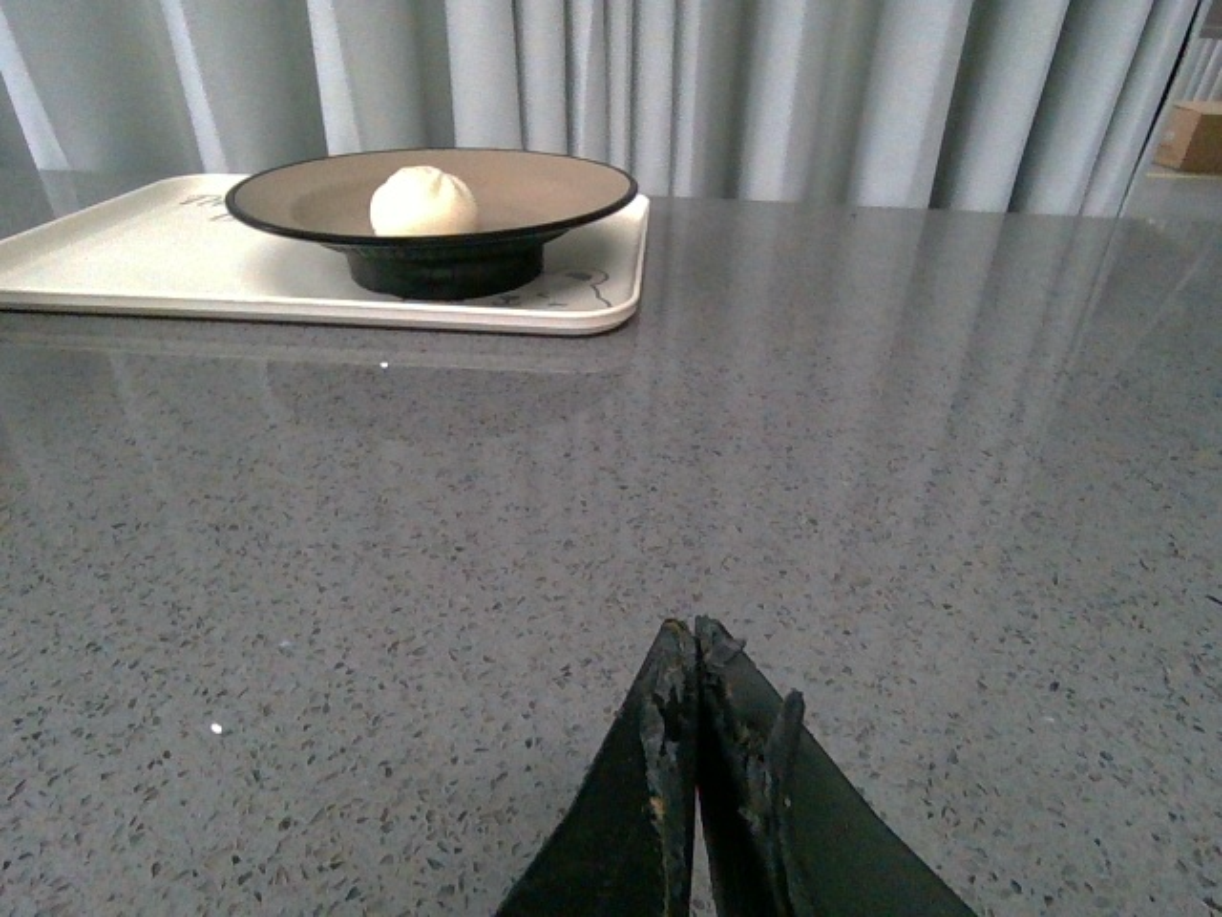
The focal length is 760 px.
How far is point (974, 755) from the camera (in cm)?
17.6
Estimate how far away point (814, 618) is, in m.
0.215
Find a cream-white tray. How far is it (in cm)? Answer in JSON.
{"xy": [159, 249], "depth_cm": 49.2}
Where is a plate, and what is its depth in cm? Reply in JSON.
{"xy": [531, 195], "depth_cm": 48.9}
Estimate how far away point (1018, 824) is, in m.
0.161
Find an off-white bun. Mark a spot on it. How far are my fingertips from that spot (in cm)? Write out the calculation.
Where the fingertips would meet: pixel (671, 638), depth ≈ 10.0 cm
Off-white bun: pixel (422, 199), depth ≈ 39.4 cm
Ahead = object depth - fingertip depth = 39.4 - 10.0 = 29.4 cm
Right of the fingertips ≈ -10.6 cm
Down from the fingertips ≈ -16.2 cm
Straight-line distance = √(ahead² + right² + down²) = √(29.4² + (-10.6)² + (-16.2)²) = 35.2 cm
